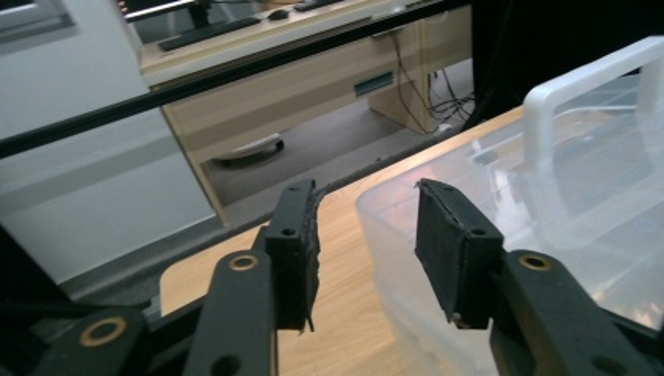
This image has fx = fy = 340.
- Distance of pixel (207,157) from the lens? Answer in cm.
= 140.2
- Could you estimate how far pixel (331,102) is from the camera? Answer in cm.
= 154.1
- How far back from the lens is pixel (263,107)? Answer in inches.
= 55.6
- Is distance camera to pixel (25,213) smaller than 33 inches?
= no
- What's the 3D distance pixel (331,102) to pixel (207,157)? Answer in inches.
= 23.3
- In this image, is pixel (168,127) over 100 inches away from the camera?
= no
